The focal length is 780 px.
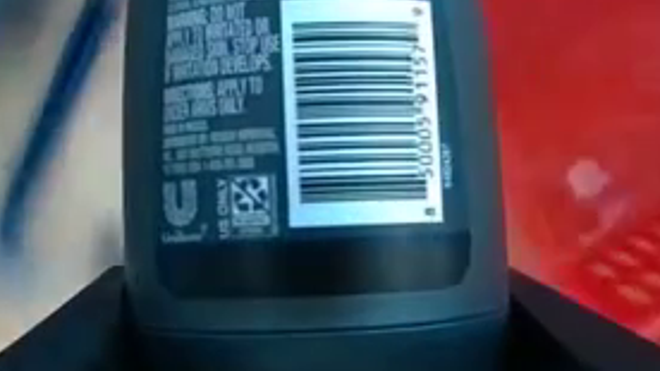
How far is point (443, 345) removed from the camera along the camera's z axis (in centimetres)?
8.1

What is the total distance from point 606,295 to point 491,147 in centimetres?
15.7

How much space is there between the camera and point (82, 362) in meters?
0.073

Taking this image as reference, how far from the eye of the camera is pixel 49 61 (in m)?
0.265

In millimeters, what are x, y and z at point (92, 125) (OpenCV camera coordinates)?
(-83, -21, 264)

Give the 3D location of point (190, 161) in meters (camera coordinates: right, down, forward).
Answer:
(-0.015, -0.002, 0.080)

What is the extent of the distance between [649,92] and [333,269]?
0.584 ft

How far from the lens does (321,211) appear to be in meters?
0.077

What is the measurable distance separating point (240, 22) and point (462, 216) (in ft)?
0.100

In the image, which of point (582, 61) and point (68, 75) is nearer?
point (582, 61)

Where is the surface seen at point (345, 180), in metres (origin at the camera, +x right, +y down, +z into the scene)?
(0.001, -0.001, 0.078)

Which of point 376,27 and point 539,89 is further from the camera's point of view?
point 539,89

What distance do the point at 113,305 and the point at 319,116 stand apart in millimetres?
34

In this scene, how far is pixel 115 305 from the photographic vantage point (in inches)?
3.50

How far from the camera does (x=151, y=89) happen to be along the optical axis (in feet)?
0.274

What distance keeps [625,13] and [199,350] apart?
18.6 cm

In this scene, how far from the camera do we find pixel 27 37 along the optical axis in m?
0.265

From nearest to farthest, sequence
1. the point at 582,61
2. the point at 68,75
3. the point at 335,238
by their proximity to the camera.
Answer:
the point at 335,238, the point at 582,61, the point at 68,75

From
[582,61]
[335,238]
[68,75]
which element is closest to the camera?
[335,238]

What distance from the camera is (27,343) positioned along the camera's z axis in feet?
0.254

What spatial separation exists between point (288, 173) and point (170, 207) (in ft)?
0.044

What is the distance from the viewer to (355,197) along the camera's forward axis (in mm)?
78

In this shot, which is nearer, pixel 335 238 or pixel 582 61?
pixel 335 238
